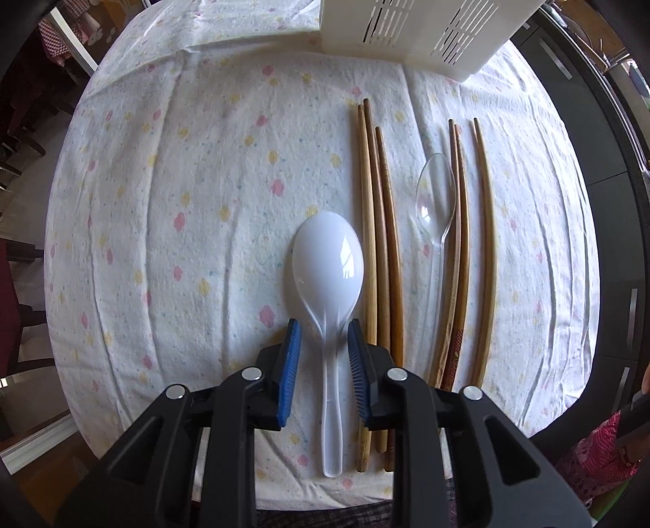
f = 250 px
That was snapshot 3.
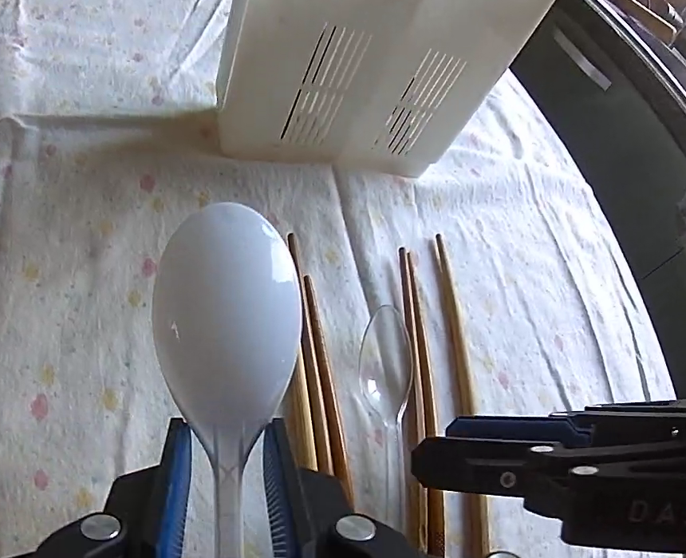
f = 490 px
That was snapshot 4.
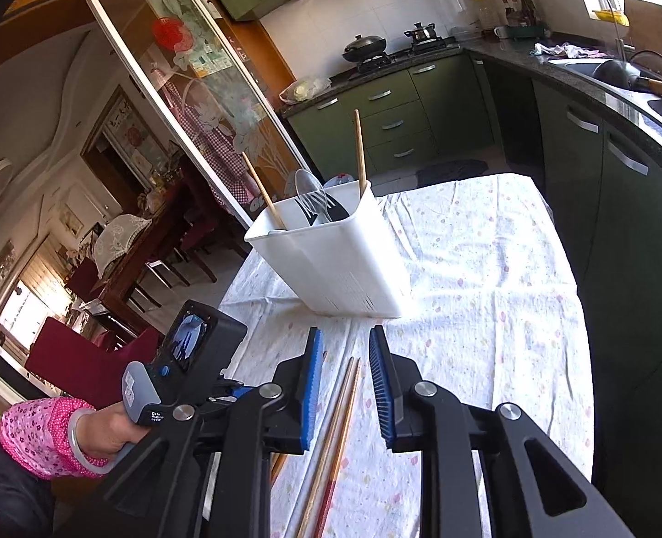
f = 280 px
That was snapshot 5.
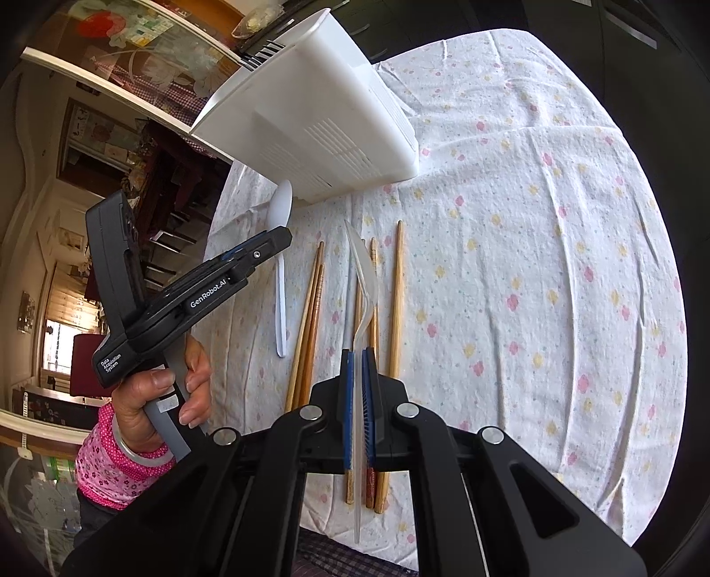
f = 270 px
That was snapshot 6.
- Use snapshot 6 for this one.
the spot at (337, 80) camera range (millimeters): 127
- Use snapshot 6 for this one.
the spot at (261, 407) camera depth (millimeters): 262
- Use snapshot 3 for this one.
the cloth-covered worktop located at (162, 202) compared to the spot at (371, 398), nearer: spot at (371, 398)
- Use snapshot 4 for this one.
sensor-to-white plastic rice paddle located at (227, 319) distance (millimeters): 110
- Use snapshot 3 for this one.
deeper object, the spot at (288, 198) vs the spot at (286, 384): spot at (288, 198)
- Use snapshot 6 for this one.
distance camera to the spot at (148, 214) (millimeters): 1466
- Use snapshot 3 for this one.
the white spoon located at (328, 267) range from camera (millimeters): 119
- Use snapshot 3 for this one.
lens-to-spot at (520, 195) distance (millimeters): 151
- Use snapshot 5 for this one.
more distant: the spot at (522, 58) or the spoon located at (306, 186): spot at (522, 58)
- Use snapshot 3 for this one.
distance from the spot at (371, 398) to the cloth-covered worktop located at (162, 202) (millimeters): 147
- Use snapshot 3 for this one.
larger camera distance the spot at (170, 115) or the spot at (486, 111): spot at (486, 111)
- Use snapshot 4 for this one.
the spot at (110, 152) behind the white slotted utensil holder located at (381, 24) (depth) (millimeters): 35
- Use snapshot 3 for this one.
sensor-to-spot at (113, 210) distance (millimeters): 120
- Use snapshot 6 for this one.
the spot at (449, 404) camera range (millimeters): 165
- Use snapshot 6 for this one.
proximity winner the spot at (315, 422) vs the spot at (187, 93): spot at (315, 422)
